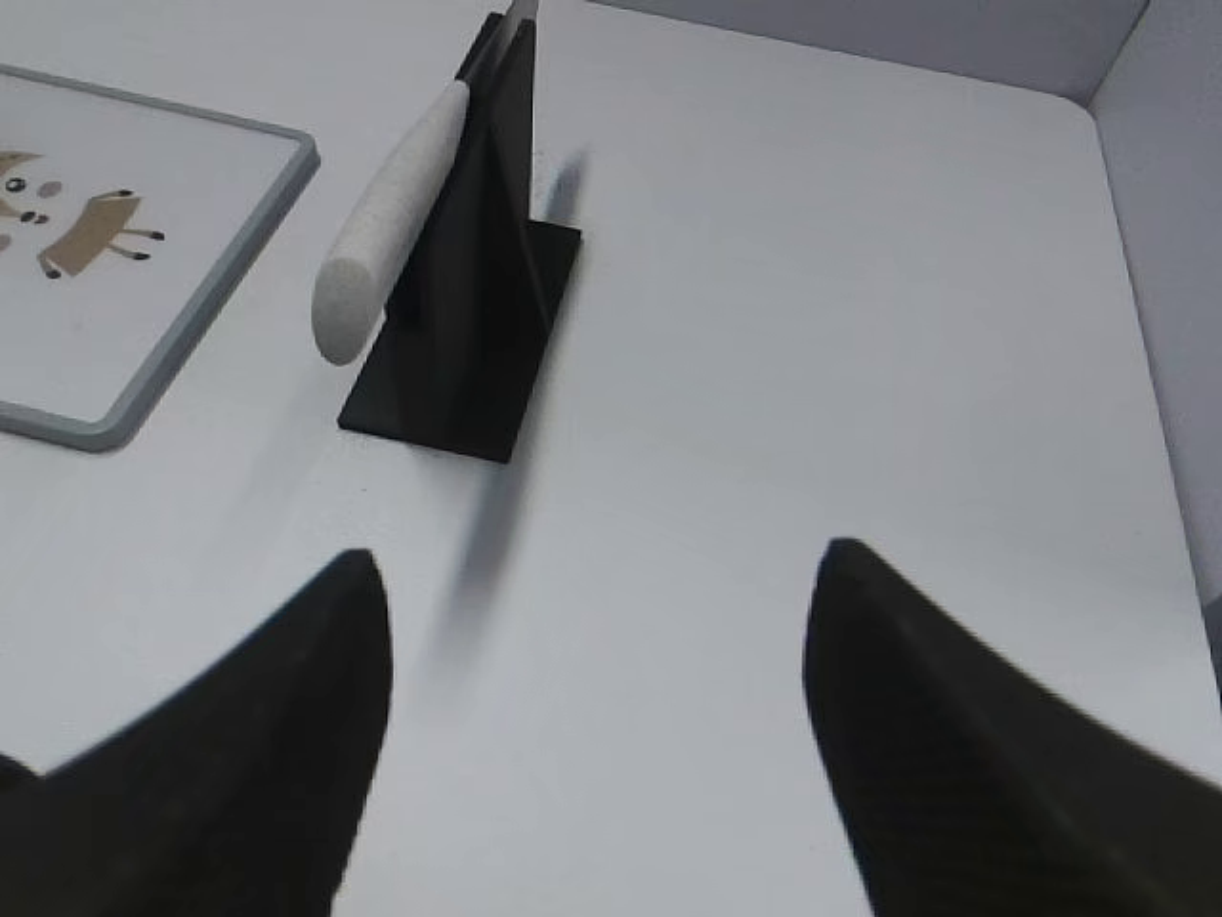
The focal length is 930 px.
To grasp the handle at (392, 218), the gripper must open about 21 millimetres.
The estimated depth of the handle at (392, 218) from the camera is 290 millimetres.
